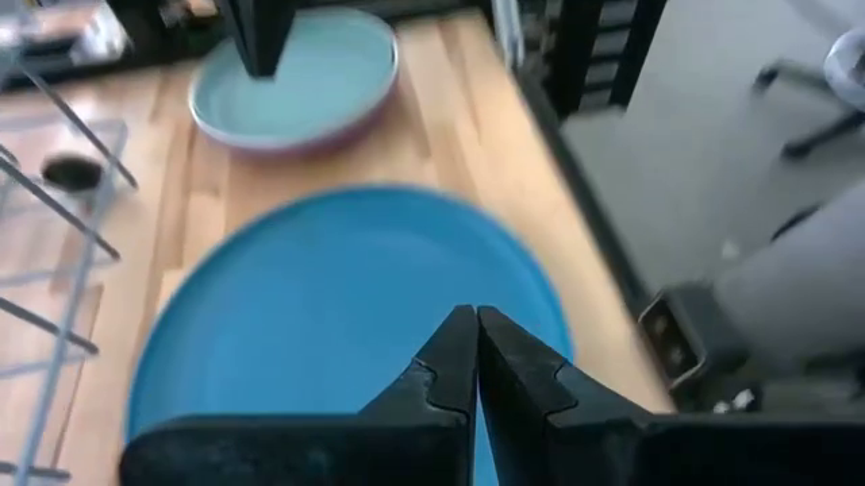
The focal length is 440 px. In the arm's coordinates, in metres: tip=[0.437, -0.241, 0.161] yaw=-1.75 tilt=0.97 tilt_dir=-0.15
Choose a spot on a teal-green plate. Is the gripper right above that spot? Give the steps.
Teal-green plate: at (293, 78)
Where the gripper would land: (468, 454)
Gap right in the image ≈ -0.157 m
Gap up in the image ≈ 0.335 m
Image right, in the arm's axes = (cos(yaw), sin(yaw)) = (cos(-1.75), sin(-1.75)) = (-0.178, -0.984)
Image up, in the arm's axes = (-sin(yaw), cos(yaw)) = (0.984, -0.178)
Move = gap right · image right + gap up · image up = -0.157 · (-0.178, -0.984) + 0.335 · (0.984, -0.178) = (0.358, 0.095) m
Goal = tip + move = (0.437, -0.241) + (0.358, 0.095) = (0.795, -0.146) m
Length of the move = √(0.358² + 0.095²) = 0.370 m
Lined up (within 0.02 m)? 0.370 ≥ 0.02, so no
